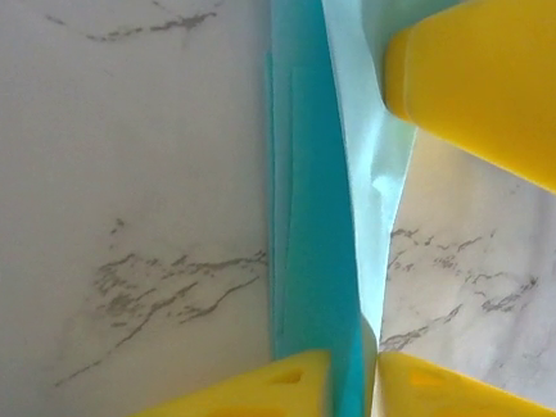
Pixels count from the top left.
alignment offset from the gripper axis to the paper sheet at x=320, y=236: Left 7 millimeters, up 25 millimeters.
the paper sheet at x=320, y=236 forward offset from fingertips along the gripper's axis: 10 millimeters.
